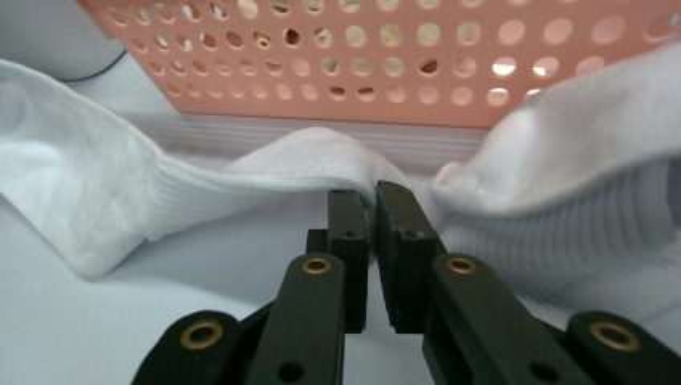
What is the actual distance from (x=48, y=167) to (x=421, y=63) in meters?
0.21

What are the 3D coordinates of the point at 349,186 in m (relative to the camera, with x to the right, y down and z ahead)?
(0.003, -0.002, 0.111)

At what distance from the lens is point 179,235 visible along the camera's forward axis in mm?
173

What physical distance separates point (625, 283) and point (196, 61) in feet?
0.66

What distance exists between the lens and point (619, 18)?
0.12m

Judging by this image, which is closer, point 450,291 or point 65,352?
point 450,291

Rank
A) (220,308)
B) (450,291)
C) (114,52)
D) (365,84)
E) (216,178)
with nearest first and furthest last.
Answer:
(450,291) → (216,178) → (220,308) → (365,84) → (114,52)

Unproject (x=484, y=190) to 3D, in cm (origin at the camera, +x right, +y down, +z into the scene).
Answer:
(4.7, -0.1, 11.2)

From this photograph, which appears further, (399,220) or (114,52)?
(114,52)

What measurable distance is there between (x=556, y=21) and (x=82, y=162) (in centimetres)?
22.3

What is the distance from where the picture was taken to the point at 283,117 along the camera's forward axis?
0.21 metres

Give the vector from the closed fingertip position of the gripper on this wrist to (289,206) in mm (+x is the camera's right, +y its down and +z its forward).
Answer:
(-33, -2, 58)

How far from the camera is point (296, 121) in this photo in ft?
0.67

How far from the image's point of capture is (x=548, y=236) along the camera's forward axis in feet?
0.30

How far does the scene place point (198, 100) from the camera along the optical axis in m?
0.21

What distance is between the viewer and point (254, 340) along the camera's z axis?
64 mm

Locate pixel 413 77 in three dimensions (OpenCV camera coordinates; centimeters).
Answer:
(3.4, -5.2, 15.7)

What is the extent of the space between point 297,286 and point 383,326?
0.08 meters

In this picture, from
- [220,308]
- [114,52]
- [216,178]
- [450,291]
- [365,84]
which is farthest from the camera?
[114,52]

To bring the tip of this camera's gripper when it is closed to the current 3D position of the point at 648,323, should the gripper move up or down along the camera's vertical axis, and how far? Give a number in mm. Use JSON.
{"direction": "down", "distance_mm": 26}

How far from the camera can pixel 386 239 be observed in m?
0.09

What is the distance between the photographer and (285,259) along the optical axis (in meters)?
0.15

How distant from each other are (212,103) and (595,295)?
0.20 meters

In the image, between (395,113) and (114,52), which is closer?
(395,113)

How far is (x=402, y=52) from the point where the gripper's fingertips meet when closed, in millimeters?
79

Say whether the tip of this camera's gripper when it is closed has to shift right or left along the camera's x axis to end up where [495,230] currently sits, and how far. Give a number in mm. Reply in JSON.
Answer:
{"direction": "right", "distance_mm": 38}

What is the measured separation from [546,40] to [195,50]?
0.521ft
